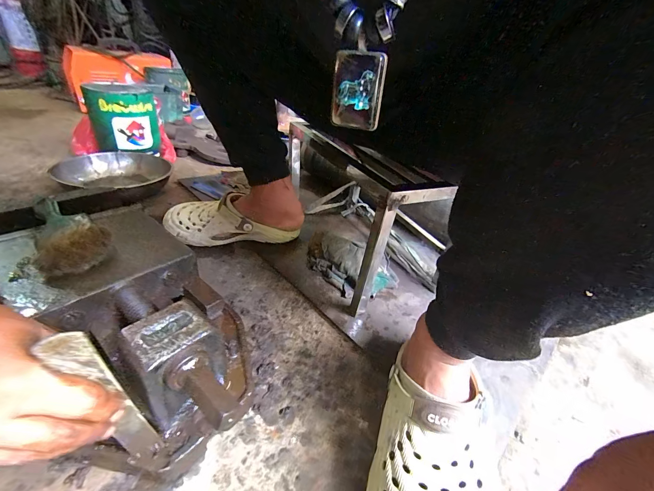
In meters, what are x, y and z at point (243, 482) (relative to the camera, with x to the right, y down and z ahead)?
(-0.083, 0.233, 0.288)

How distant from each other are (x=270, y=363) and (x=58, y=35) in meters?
1.758

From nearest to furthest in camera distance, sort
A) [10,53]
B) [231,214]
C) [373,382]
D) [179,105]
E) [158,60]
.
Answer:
[373,382] → [231,214] → [179,105] → [158,60] → [10,53]

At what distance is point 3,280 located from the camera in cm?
31.0

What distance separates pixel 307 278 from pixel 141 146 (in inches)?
26.63

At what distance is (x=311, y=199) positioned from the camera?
0.889 meters

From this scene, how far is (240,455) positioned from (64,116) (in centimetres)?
145.1

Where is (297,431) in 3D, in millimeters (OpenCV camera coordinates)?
(-33, 210, 331)

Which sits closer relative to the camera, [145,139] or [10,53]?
[145,139]

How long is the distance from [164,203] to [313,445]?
2.150 ft

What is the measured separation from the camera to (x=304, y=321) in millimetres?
463

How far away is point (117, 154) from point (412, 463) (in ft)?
3.174

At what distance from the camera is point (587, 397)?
417 millimetres

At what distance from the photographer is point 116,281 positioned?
326 millimetres

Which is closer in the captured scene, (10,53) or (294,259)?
(294,259)

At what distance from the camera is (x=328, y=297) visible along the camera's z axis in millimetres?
507

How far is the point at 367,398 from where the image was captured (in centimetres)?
37.4

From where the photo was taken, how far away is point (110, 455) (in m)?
0.268

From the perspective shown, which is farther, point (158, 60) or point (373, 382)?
point (158, 60)

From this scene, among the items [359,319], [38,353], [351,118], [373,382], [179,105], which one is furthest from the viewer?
[179,105]

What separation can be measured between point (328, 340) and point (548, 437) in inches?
11.61

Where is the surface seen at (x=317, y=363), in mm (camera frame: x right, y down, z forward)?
(-13, 164, 405)

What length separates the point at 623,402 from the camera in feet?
1.365
